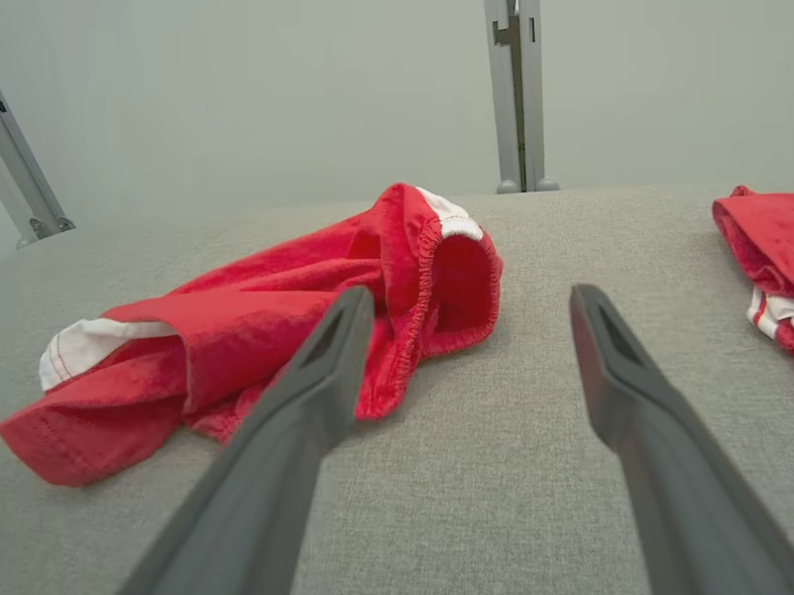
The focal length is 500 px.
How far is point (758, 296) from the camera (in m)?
0.311
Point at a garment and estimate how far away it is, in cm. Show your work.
Location: (166, 364)
Edges: (20, 458), (497, 254)
Size in pixels = √((497 − 20)² + (458 − 254)²) = 519 px
Real size ≈ 25.8 cm
Depth = focal length × real size ÷ size in pixels = 500 × 25.8 ÷ 519 = 24.9 cm
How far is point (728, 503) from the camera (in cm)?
6.1
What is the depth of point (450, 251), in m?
0.275
